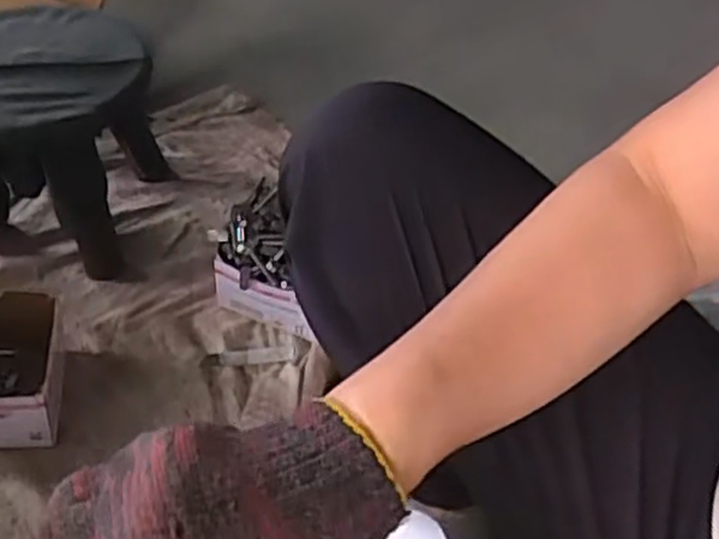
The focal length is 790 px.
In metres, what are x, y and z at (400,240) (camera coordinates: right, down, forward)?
(0.022, -0.017, 0.458)

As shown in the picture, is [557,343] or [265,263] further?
[265,263]

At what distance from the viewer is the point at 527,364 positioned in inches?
13.16

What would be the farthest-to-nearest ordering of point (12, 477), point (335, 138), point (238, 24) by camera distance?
point (238, 24) → point (12, 477) → point (335, 138)

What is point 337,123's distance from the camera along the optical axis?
44.1cm

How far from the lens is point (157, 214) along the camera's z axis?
39.09 inches

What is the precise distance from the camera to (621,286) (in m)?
0.34

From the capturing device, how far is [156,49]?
1.30 m

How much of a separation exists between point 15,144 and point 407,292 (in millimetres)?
524

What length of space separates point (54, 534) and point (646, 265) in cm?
25.7

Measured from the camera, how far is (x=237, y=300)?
2.871 feet

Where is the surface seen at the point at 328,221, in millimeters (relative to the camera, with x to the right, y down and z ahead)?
(-19, -28, 451)

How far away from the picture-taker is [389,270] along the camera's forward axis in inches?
18.17

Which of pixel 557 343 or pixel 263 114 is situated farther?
pixel 263 114

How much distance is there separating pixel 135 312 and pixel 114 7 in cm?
69.5

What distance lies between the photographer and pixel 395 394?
0.985 ft

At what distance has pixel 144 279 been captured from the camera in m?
0.91

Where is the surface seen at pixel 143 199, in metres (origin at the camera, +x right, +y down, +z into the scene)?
(-0.285, -0.092, 1.008)

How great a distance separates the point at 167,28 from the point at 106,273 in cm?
59.7

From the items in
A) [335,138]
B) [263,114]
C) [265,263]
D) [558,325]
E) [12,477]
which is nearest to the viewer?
[558,325]

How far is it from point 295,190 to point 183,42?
985mm

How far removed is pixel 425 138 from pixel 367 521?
0.25 m
